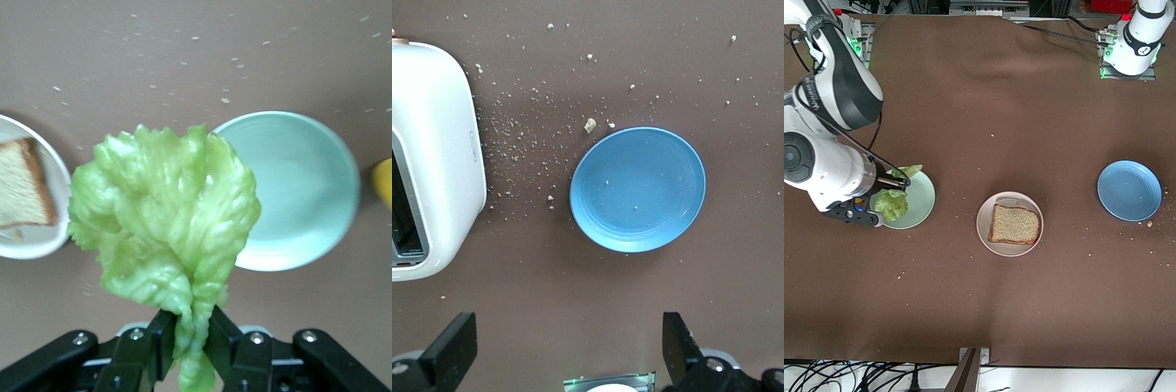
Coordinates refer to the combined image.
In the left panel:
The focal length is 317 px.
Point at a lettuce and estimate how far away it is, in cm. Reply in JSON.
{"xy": [166, 238], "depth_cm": 12.1}
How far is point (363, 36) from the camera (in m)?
0.315
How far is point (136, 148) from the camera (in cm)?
11.6
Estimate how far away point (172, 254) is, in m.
0.128
